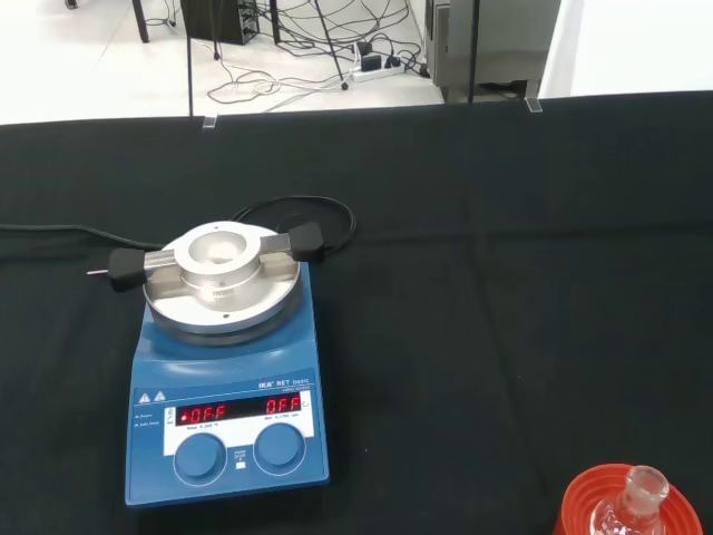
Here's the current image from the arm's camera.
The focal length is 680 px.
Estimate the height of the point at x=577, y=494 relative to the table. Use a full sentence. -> Measured up from the table, the point at x=577, y=494 is at 4.8 centimetres.
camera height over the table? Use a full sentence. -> The lens's height over the table is 49.5 centimetres.
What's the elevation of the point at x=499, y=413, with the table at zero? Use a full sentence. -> Relative to the table, the height of the point at x=499, y=413 is 0.0 centimetres.
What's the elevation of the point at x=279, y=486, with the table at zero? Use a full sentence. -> Relative to the table, the height of the point at x=279, y=486 is 2.7 centimetres.
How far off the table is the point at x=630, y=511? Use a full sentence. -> The point at x=630, y=511 is 7.5 centimetres above the table.
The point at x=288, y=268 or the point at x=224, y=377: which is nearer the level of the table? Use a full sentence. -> The one that's lower is the point at x=224, y=377.
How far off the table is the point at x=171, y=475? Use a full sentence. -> Relative to the table, the height of the point at x=171, y=475 is 3.5 centimetres.
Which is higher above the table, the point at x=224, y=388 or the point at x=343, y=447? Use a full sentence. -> Of the point at x=224, y=388 and the point at x=343, y=447, the point at x=224, y=388 is higher.
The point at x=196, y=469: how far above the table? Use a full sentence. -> The point at x=196, y=469 is 4.1 centimetres above the table.
